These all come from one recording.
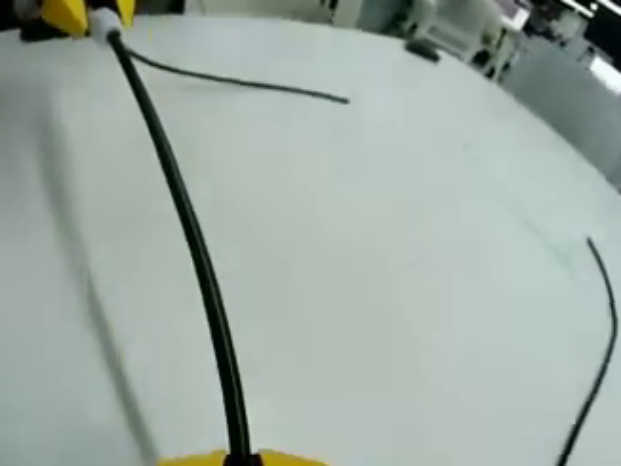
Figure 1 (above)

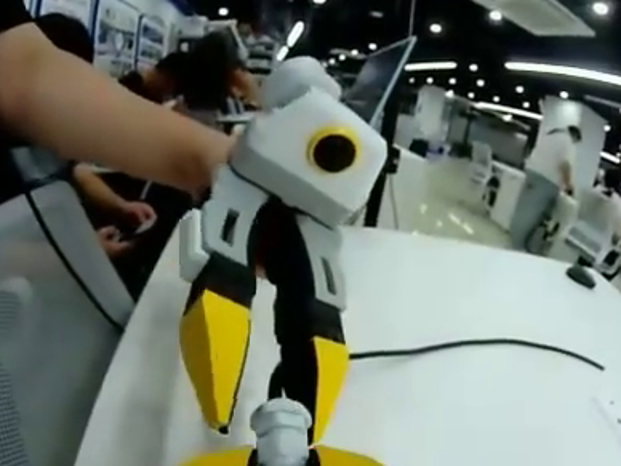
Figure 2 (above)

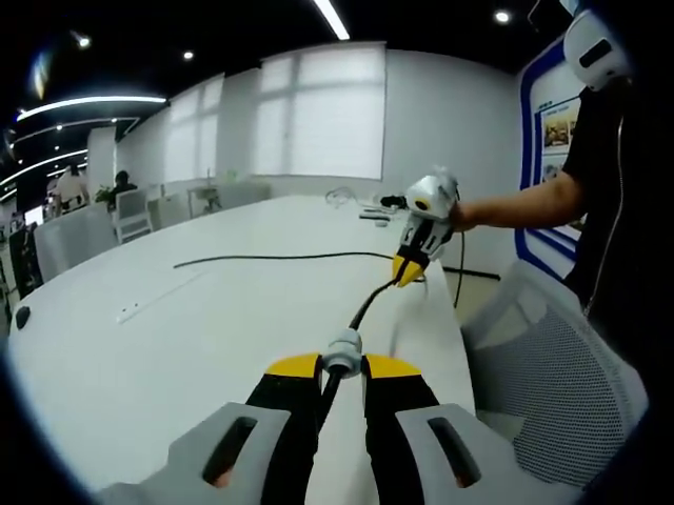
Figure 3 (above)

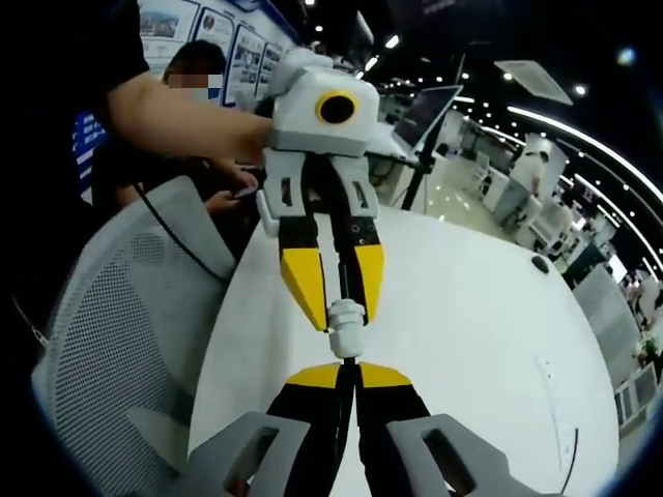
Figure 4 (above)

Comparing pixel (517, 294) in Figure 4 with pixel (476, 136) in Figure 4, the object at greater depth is pixel (476, 136) in Figure 4.
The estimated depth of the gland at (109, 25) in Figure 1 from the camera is 19 cm.
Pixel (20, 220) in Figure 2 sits 22 cm from the camera.
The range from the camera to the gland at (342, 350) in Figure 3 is 11 cm.
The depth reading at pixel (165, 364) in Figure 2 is 27 cm.
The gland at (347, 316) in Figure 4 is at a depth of 11 cm.
